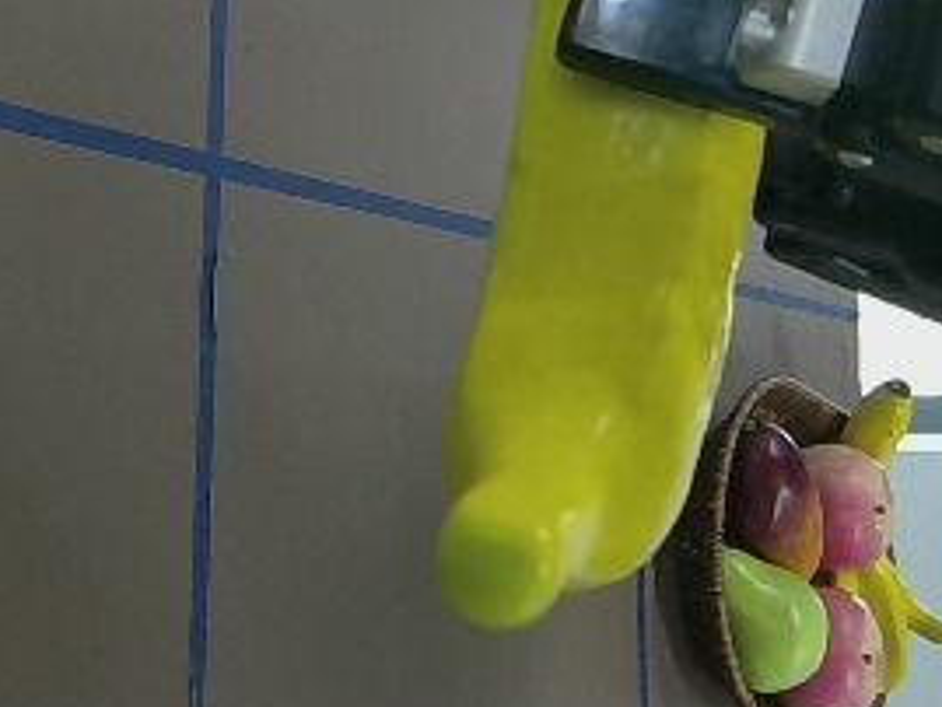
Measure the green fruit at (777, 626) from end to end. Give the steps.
Actual size ≈ 7.1 cm
Endpoints: (772, 564), (783, 686)
Apparent size = √((783 - 772)² + (686 - 564)²) = 122 px
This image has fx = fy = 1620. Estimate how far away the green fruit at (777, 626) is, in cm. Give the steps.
Distance = focal length · actual size / apparent size = 1620 · 7.1 / 122 = 94.3 cm
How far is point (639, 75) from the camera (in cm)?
23.1
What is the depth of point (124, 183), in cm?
65.1
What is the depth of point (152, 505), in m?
0.646
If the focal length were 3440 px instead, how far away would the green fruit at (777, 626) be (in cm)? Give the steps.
Distance = focal length · actual size / apparent size = 3440 · 7.1 / 122 = 200.2 cm
